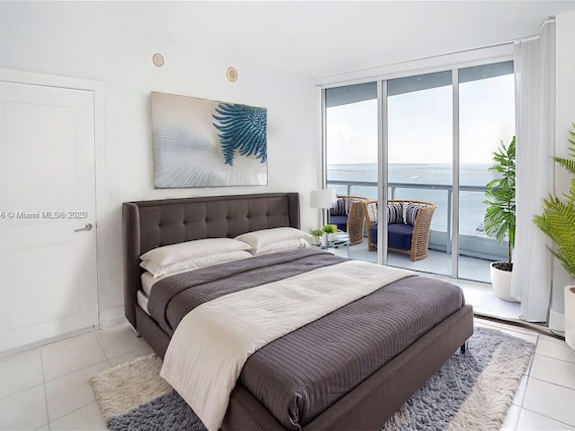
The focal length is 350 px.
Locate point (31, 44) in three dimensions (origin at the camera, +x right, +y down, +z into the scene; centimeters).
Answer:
(-200, -133, 275)

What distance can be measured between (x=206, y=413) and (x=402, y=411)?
113 cm

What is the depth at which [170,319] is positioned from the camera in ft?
7.72

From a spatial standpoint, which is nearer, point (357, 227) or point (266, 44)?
point (266, 44)

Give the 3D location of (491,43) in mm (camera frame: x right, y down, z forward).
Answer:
(2042, -1719, 3570)

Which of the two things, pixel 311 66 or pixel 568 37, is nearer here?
pixel 568 37

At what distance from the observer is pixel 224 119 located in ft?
12.8

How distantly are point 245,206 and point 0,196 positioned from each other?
2.16 metres

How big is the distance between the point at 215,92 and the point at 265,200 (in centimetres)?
133

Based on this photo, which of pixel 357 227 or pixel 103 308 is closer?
pixel 103 308

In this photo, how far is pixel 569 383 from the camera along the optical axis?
7.74ft

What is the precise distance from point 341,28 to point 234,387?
9.96ft

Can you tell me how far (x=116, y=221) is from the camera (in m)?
3.26

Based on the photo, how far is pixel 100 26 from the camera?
3.04 m

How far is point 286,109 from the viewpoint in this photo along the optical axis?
4.63m

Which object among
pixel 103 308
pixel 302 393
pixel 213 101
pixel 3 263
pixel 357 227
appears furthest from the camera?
pixel 357 227

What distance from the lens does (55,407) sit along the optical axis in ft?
6.98

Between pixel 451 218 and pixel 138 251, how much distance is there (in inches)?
138

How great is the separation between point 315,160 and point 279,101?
101 cm

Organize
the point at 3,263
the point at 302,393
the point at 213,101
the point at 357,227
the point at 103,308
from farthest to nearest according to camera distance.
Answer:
the point at 357,227, the point at 213,101, the point at 103,308, the point at 3,263, the point at 302,393

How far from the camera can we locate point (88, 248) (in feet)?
10.2

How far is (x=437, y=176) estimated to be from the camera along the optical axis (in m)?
4.42

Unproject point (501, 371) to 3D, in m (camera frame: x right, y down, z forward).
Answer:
(1.47, 1.07, 2.45)
